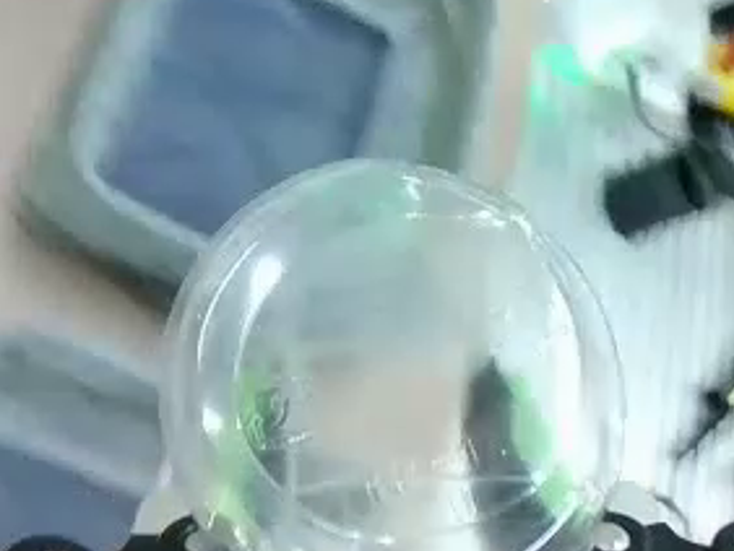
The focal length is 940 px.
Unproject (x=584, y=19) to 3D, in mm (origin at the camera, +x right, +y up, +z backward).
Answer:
(230, 266, -951)

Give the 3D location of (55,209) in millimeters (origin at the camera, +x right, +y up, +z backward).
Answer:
(-151, 31, -442)

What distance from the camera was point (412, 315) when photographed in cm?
11.0

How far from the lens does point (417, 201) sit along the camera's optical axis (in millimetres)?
114

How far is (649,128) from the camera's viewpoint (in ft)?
3.36

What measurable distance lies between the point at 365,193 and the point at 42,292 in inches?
15.48

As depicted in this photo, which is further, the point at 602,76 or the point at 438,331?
the point at 602,76

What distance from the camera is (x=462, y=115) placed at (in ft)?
1.91

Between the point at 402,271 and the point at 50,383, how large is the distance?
0.37 m

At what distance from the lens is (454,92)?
23.86 inches

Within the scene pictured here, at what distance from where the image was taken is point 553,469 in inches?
4.03

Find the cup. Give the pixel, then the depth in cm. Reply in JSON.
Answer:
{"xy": [389, 406], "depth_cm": 10.5}

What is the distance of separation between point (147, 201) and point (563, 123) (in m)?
0.56

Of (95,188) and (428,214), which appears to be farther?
(95,188)

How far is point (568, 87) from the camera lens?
3.167 ft

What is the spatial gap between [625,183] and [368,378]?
877mm

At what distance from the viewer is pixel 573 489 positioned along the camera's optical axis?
102mm

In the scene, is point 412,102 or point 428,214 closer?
point 428,214
